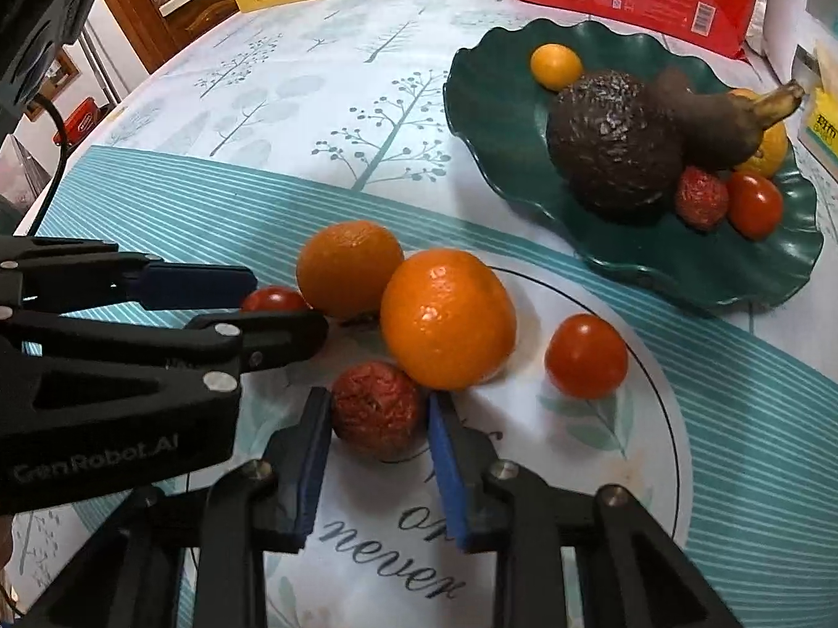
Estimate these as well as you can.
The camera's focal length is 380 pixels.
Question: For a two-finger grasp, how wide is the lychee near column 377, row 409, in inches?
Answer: 1.3 inches

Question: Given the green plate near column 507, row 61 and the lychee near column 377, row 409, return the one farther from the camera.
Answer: the green plate

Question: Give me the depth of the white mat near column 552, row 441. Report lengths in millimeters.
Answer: 114 millimeters

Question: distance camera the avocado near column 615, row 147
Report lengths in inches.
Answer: 4.2 inches

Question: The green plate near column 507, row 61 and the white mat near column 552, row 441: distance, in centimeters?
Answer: 22.0 centimeters

